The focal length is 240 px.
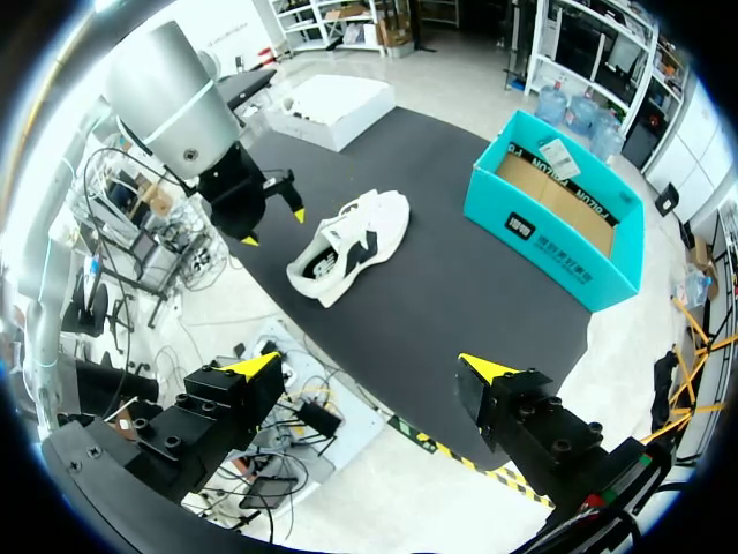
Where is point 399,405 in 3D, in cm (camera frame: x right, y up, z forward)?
(5.3, -24.7, 40.2)

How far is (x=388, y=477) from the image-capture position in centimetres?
92.2

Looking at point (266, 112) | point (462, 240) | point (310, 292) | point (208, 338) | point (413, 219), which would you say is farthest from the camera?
point (208, 338)

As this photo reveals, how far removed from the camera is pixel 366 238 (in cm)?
45.1

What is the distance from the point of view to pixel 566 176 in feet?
1.474

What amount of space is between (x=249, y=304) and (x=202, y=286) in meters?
0.526

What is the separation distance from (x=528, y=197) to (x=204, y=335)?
1.859 meters

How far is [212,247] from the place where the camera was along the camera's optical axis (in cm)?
163.6

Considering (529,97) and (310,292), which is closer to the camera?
(310,292)

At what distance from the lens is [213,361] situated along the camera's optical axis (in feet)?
3.027

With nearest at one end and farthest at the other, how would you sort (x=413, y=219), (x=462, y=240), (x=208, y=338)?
(x=462, y=240), (x=413, y=219), (x=208, y=338)

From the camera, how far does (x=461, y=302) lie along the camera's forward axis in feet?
1.469

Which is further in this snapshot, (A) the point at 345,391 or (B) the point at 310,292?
(A) the point at 345,391

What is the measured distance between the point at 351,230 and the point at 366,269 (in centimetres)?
10.9

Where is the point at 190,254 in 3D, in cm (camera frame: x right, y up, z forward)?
(-150.4, 14.7, 163.3)

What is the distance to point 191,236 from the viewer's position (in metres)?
1.619

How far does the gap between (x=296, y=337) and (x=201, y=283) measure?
977 millimetres

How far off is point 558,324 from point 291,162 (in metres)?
0.833

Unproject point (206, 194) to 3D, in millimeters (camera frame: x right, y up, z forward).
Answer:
(-201, 95, 240)

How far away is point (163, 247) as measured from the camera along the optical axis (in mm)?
1371

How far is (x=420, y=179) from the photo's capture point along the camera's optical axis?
1.861 feet

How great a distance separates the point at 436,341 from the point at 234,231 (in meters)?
0.379

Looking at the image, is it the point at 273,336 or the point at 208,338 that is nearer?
the point at 273,336
